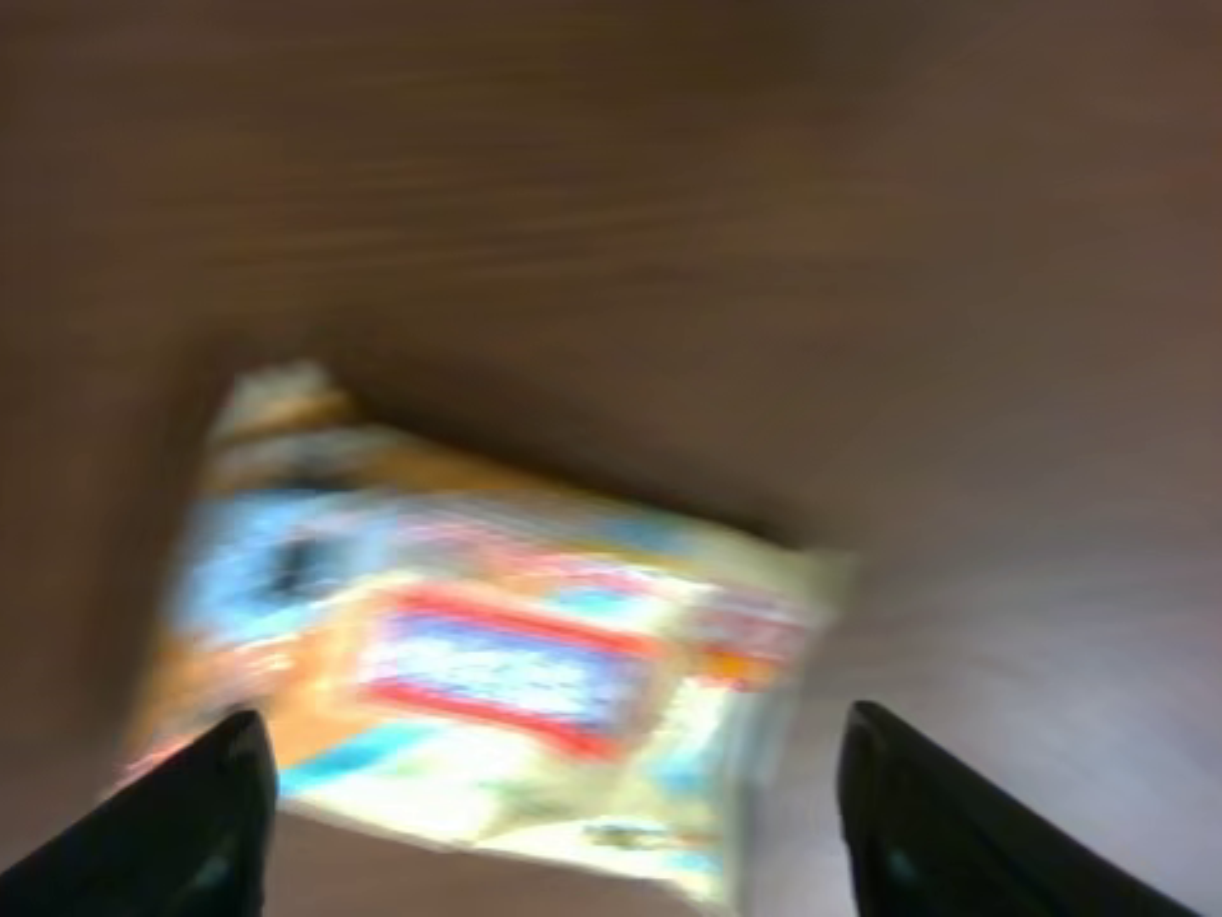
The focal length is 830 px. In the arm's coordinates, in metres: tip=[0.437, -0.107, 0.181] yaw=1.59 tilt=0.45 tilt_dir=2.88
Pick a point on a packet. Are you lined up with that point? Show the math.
Packet: at (505, 645)
Going straight down, the gripper lands at: (491, 558)
Error right in the image ≈ 0.004 m
Error up in the image ≈ -0.027 m
Image right, in the arm's axes = (cos(yaw), sin(yaw)) = (cos(1.59), sin(1.59)) = (-0.019, 1.000)
Image up, in the arm's axes = (-sin(yaw), cos(yaw)) = (-1.000, -0.019)
Move = error right × image right + error up × image up = 0.004 × (-0.019, 1.000) + (-0.027) × (-1.000, -0.019) = (0.027, 0.005) m
Goal = tip + move = (0.437, -0.107) + (0.027, 0.005) = (0.464, -0.102) m
Distance to move = √(0.027² + 0.005²) = 0.027 m
Lined up (within 0.02 m)? 0.027 ≥ 0.02, so no
